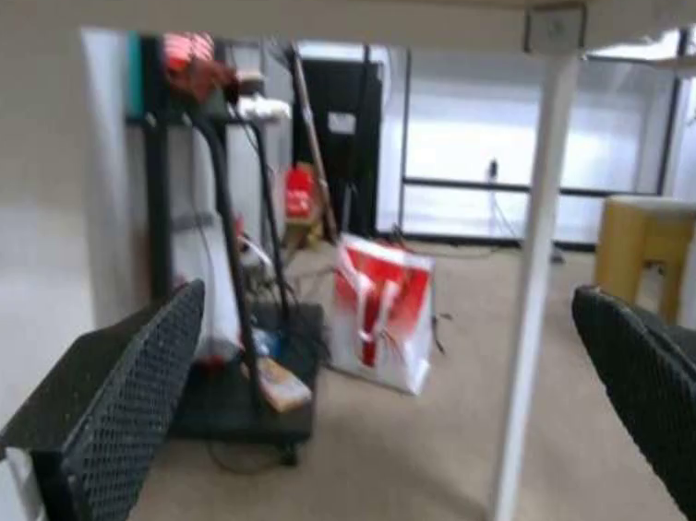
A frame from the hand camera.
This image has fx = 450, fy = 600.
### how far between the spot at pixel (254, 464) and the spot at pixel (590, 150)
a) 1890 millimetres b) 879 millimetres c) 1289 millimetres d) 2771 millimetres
d

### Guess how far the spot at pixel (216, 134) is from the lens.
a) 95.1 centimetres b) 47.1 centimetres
a

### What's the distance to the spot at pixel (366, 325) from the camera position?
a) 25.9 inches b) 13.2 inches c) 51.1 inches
c

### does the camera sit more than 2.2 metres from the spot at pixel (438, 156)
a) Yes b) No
a

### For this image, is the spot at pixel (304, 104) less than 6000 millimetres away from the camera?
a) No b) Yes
b

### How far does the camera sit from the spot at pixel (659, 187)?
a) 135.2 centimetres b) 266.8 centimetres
b

